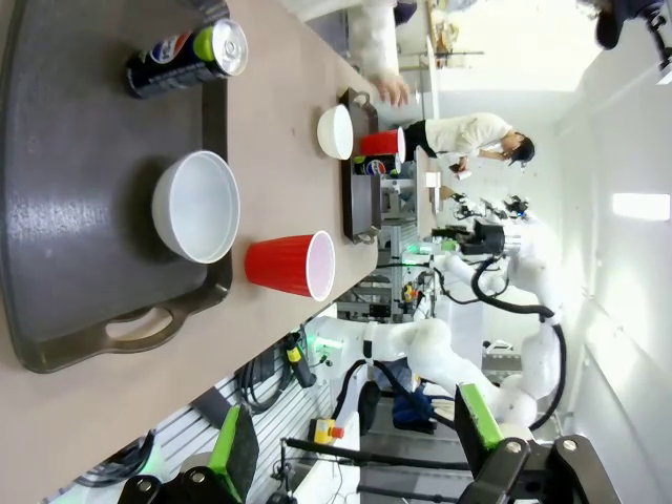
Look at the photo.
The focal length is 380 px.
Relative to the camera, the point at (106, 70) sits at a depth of 0.9ft.
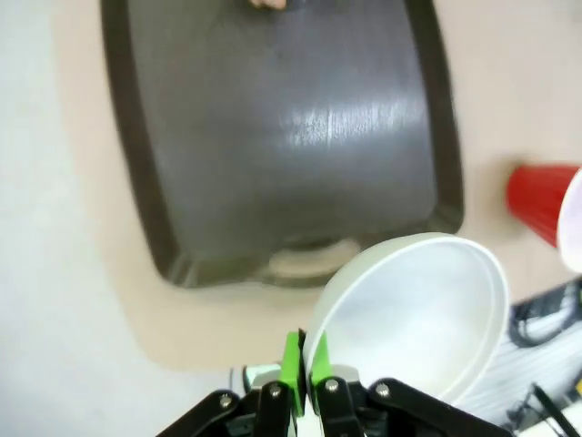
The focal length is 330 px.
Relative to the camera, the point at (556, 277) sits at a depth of 1.2ft.
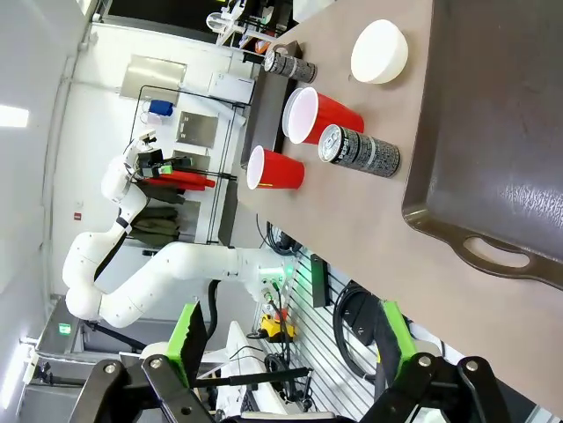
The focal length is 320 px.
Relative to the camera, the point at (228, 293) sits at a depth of 14.0ft.
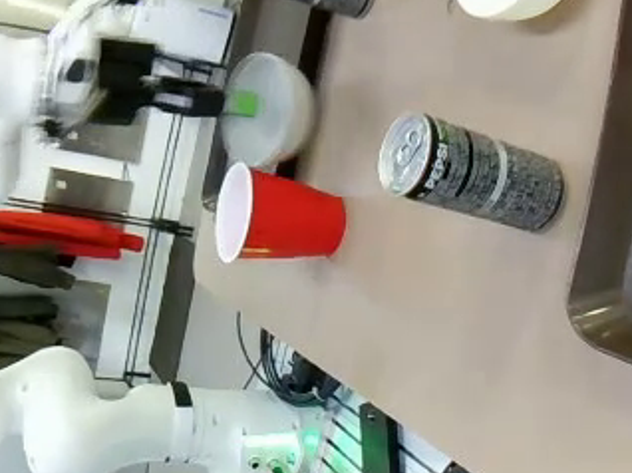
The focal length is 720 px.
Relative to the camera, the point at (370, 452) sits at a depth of 2.7ft.
